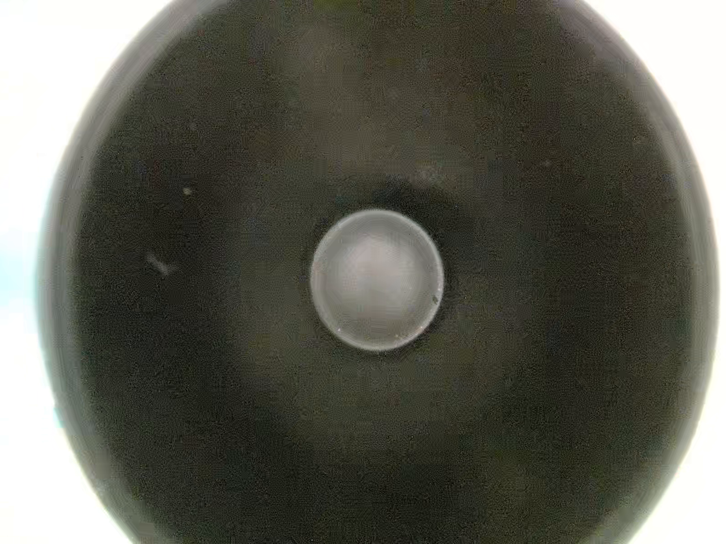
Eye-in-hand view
Is pixel x=681, y=501 nearer than 0.1 metres to the camera or not?
Answer: No.
Work out how far pixel x=41, y=72 is from the camera's viewpoint. Give it in meters.
Answer: Approx. 0.178 metres.
Find the depth of pixel x=717, y=41. Give it in meters.
Answer: Approx. 0.161 metres.
